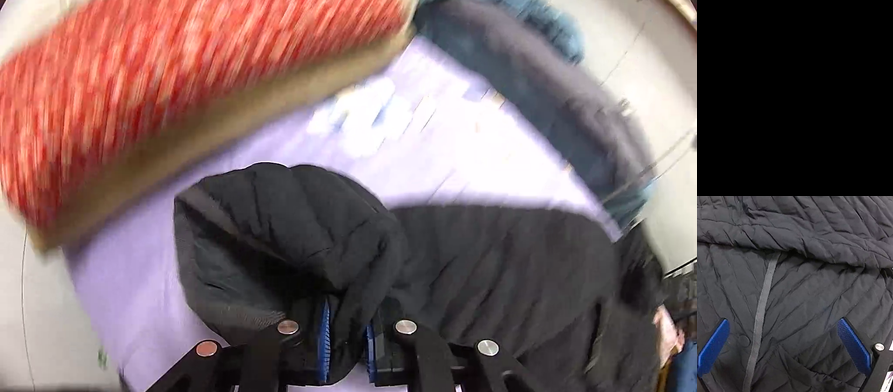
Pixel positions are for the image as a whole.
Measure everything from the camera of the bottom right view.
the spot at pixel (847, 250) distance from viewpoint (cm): 16.0
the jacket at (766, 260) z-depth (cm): 19.0
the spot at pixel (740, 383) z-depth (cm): 14.8
